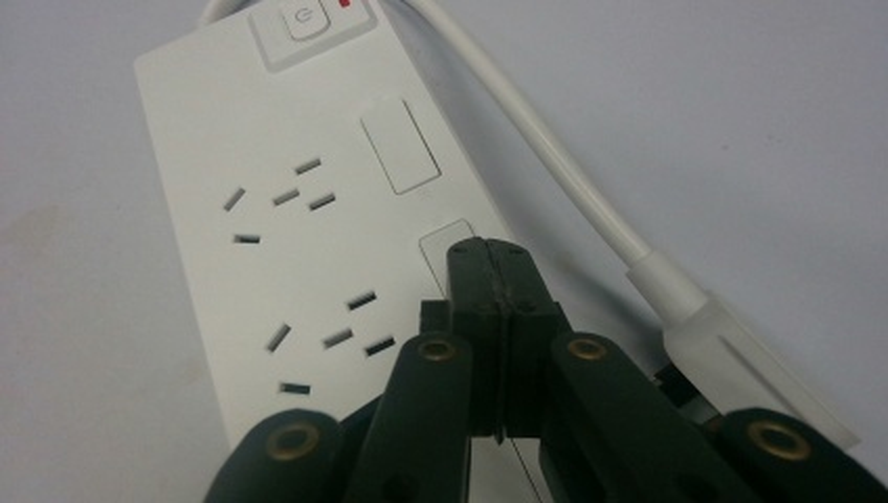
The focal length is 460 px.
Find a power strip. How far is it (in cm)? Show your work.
Location: (325, 191)
Edges: (179, 243), (472, 165)
Size in pixels = sqrt((472 - 179)^2 + (243 - 165)^2) = 303 px
True size ≈ 8.7 cm
Distance from the camera = focal length * true size / size in pixels = 460 * 8.7 / 303 = 13.2 cm
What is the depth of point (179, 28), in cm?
19.0
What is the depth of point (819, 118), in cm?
14.2
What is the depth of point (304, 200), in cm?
12.8
